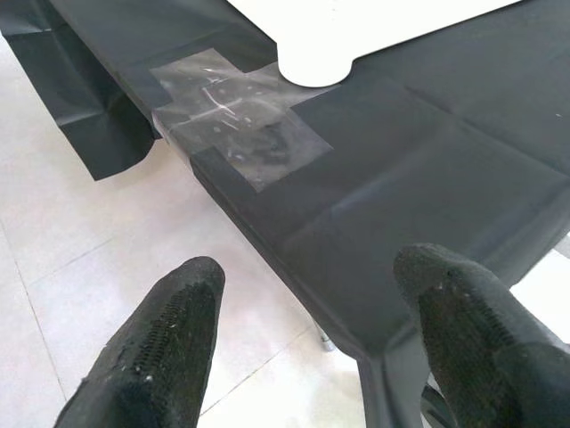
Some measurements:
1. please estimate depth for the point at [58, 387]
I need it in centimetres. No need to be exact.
76 centimetres, roughly.
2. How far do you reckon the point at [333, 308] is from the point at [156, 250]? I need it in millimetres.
roughly 819 millimetres
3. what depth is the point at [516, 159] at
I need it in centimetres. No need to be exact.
Looks like 25 centimetres.
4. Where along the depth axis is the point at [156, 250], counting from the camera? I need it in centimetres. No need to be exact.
93 centimetres or so.
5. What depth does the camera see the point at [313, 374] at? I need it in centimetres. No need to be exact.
It's about 78 centimetres away.
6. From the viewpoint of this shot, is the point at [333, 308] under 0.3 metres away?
Yes.
